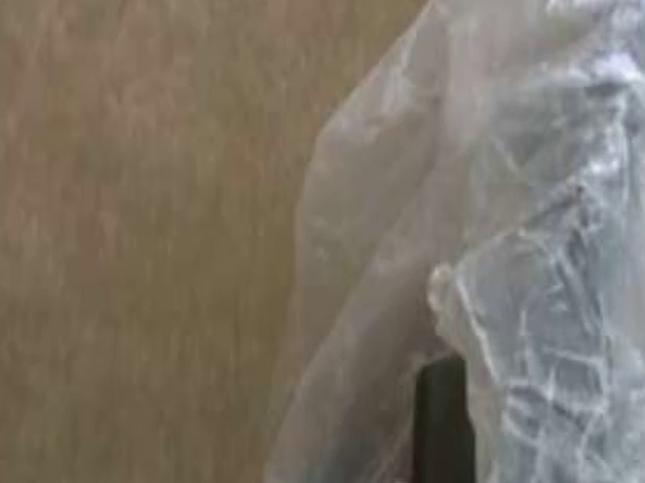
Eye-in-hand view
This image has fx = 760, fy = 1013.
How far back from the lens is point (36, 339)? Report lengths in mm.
562 millimeters.

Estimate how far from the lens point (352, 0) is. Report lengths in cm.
77.0 centimeters.

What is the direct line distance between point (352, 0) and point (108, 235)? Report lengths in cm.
30.5 centimeters.

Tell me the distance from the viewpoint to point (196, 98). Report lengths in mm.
678 millimeters.

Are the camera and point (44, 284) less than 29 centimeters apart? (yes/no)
No.

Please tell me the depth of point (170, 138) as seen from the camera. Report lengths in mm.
655 millimeters.

